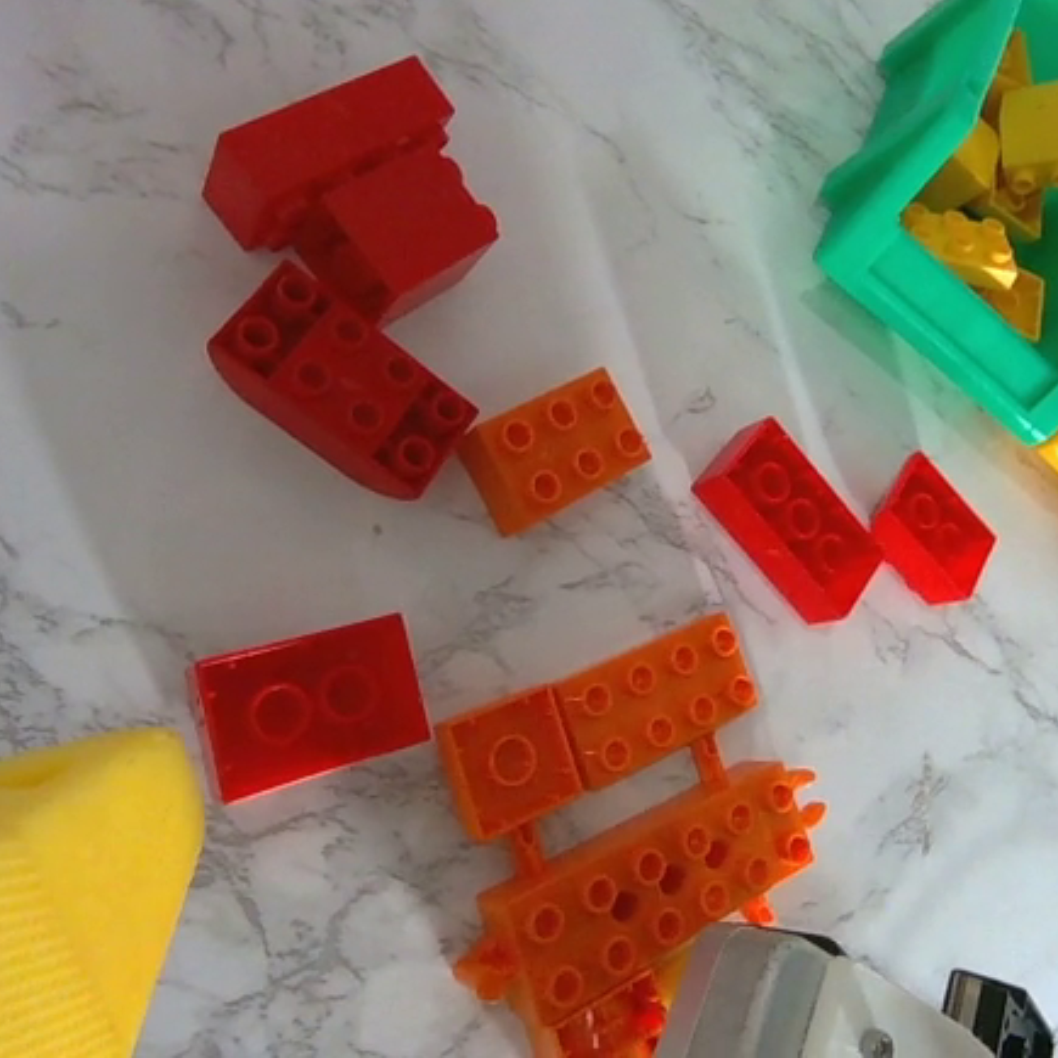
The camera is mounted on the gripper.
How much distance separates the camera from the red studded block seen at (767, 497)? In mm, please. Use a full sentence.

The camera sees the red studded block seen at (767, 497) at a depth of 305 millimetres.

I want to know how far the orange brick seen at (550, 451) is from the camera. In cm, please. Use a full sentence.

The range from the camera to the orange brick seen at (550, 451) is 26.9 centimetres.

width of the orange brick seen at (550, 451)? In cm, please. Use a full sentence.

The real width of the orange brick seen at (550, 451) is roughly 3.1 centimetres.

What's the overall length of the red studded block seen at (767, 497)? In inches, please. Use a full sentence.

Based on the photo, the length of the red studded block seen at (767, 497) is estimated at 2.6 inches.

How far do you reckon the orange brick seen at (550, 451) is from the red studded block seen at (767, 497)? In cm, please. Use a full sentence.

The estimated distance from the red studded block seen at (767, 497) to the orange brick seen at (550, 451) is 7.6 centimetres.

